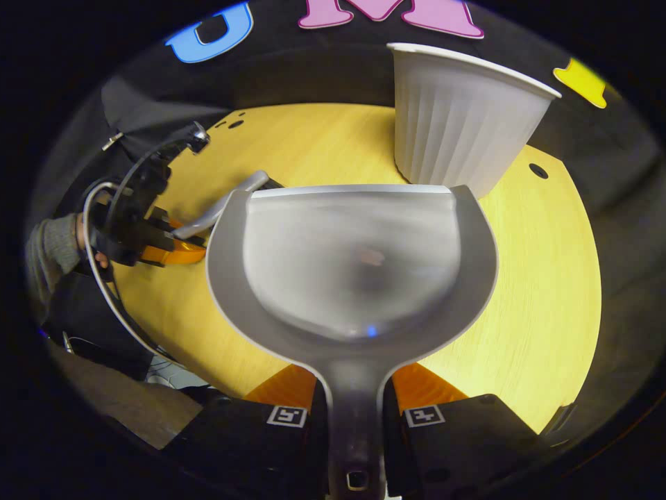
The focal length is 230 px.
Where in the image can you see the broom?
(218,208)

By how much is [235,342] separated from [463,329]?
279mm

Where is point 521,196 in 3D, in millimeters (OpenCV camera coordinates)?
(334, -113, 281)

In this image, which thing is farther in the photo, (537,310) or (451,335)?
(537,310)

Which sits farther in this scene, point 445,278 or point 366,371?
point 445,278

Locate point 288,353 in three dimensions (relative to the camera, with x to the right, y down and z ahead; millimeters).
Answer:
(-28, 70, 119)

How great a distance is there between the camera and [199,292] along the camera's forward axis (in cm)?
30.4

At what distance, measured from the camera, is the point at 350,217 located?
17.6 cm

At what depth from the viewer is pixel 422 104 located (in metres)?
0.178

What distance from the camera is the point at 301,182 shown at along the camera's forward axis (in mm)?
366

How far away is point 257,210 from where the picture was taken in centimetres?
18.8

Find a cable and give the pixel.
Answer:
[107,292]

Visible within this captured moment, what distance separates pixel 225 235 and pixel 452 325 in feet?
0.589

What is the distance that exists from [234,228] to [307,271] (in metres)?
0.074

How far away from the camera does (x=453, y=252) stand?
160 millimetres

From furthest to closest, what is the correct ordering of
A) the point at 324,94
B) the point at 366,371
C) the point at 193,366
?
the point at 324,94 > the point at 193,366 > the point at 366,371

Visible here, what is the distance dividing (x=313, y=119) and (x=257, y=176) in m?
0.266

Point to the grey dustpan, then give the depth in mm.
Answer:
(350,264), 169 mm

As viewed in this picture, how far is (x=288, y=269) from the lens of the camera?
17.2 centimetres

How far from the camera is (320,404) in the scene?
0.253 ft

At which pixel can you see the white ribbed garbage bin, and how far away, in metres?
(462, 118), 0.161 metres
